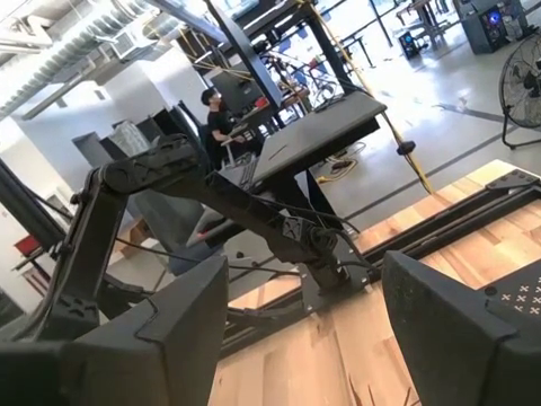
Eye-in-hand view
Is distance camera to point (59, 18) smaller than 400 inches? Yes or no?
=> yes
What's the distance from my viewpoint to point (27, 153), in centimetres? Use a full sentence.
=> Measured from the camera, point (27, 153) is 456.3 centimetres away.
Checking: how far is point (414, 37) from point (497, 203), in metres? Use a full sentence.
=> Between point (414, 37) and point (497, 203), the distance is 4.925 metres.
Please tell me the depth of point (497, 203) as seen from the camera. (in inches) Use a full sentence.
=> Seen from the camera, point (497, 203) lies at a depth of 23.7 inches.
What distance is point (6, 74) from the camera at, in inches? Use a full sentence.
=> Seen from the camera, point (6, 74) lies at a depth of 162.0 inches.
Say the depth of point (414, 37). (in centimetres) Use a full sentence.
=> Point (414, 37) has a depth from the camera of 476.3 centimetres.
